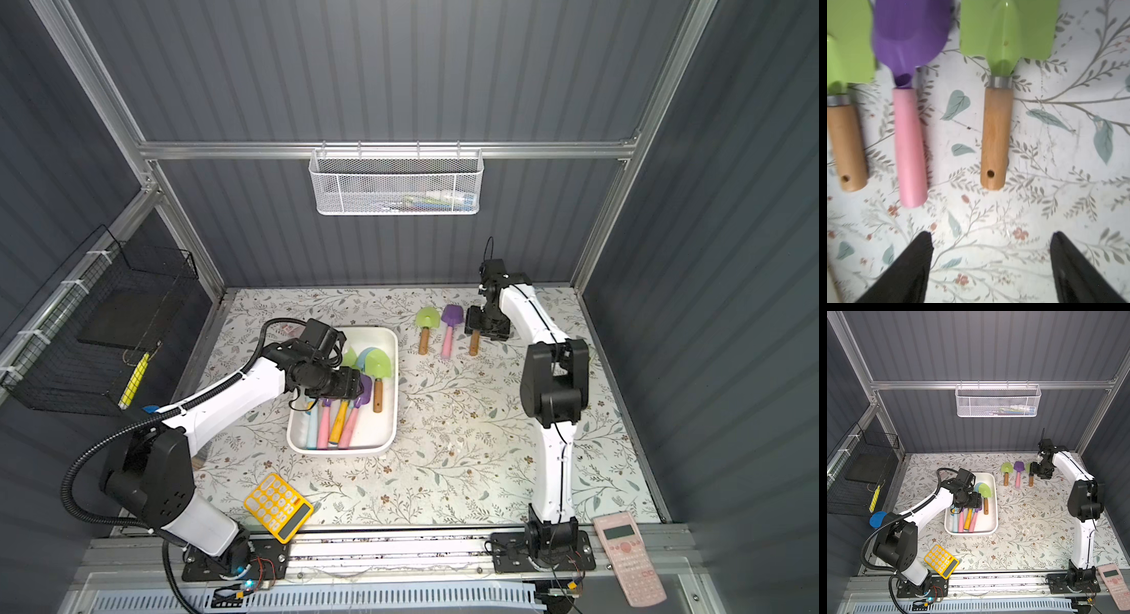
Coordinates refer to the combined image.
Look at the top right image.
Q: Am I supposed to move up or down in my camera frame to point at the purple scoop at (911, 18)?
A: up
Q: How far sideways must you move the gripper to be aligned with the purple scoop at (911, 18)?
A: left by 5.9 centimetres
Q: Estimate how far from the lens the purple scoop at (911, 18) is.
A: 13.2 centimetres
